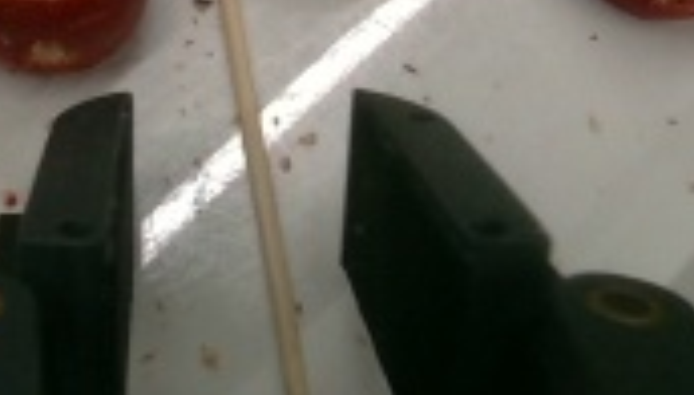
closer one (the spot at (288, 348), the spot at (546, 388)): spot at (546, 388)
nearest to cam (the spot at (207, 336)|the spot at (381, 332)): spot at (381, 332)
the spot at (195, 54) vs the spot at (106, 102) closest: spot at (106, 102)
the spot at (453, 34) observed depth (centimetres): 13.3
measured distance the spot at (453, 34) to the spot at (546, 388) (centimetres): 7.3
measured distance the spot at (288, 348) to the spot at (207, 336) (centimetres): 1.0
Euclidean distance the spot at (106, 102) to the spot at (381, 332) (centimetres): 3.8
